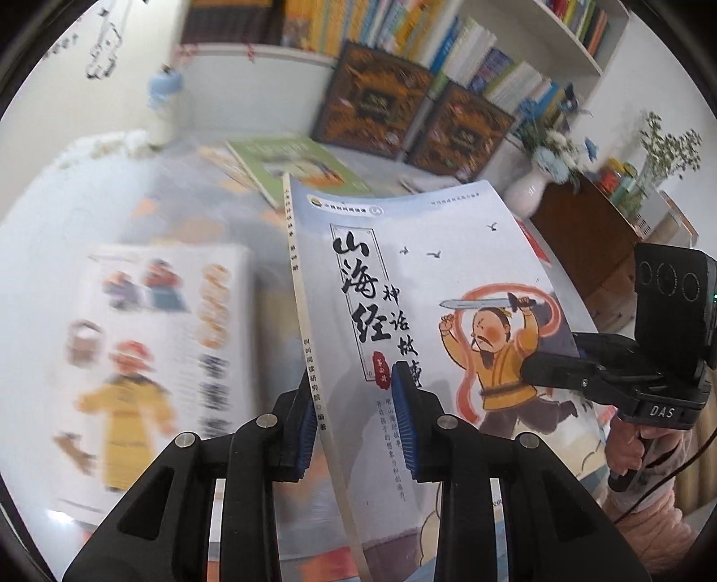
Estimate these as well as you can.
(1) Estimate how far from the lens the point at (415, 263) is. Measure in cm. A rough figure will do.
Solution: 17 centimetres, roughly.
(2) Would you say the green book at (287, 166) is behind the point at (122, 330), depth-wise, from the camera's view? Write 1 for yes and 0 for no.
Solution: 1
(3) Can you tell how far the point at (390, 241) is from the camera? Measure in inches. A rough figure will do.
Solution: Approximately 7 inches.
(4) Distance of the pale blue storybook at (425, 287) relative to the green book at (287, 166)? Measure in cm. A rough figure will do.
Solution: I get 33 centimetres.
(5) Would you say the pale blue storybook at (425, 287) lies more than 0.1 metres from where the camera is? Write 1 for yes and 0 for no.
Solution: 1
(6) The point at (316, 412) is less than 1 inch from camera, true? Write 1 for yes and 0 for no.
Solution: 0
